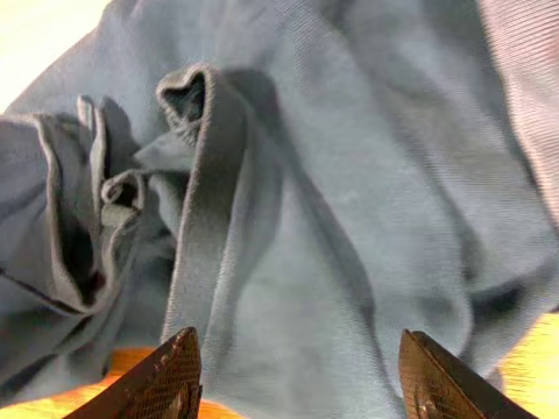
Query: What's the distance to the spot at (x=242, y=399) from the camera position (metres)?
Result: ~0.164 meters
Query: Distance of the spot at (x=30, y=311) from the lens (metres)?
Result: ~0.220 meters
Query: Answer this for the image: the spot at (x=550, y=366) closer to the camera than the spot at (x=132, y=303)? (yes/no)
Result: yes
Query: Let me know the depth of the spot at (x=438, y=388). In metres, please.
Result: ~0.069 meters
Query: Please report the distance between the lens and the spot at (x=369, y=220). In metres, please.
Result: ~0.144 meters
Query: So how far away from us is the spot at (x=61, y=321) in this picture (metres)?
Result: ~0.221 meters
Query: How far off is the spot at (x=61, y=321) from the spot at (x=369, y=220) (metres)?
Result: ~0.185 meters
